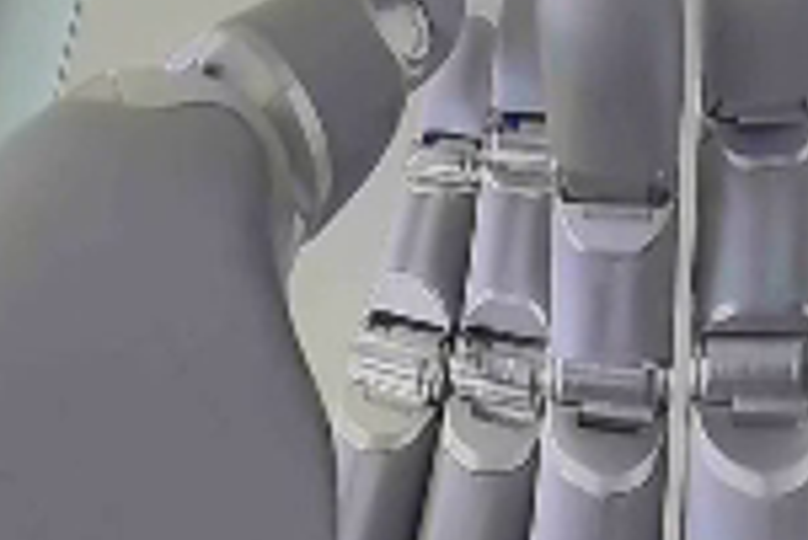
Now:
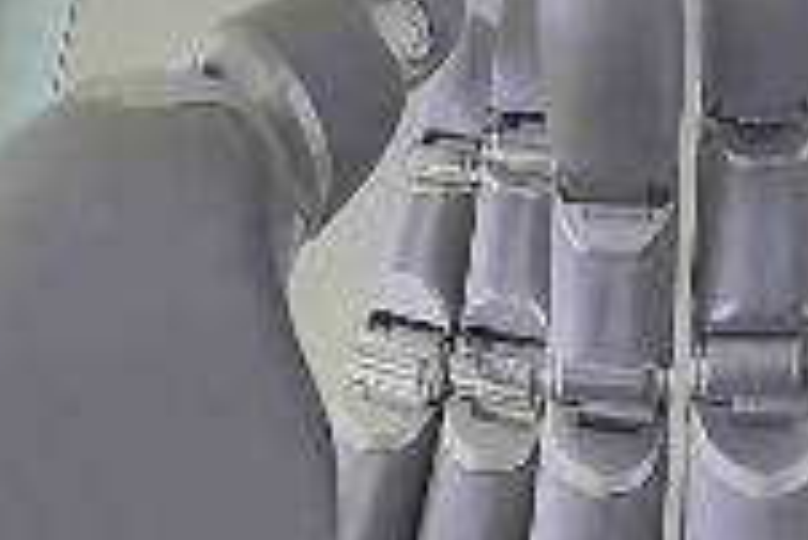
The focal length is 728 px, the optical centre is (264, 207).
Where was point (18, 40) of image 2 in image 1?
[21, 41]
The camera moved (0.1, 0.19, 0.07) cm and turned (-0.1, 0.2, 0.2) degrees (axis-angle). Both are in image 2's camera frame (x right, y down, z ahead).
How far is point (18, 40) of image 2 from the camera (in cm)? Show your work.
Match in image 1: (21, 41)
Lens distortion: too large to triangulate
Estimated depth ≈ 181.6 cm
